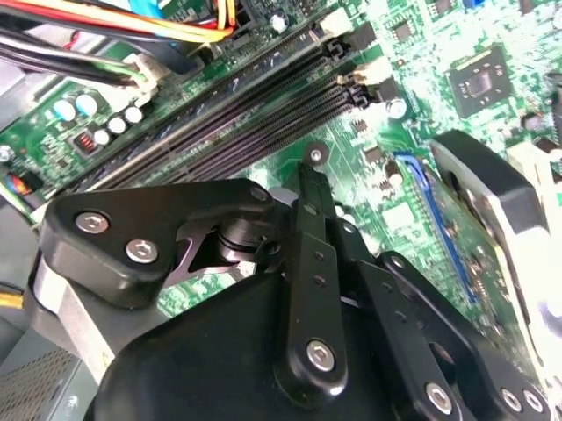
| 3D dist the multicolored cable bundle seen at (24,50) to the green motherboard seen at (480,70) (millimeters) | 154 |
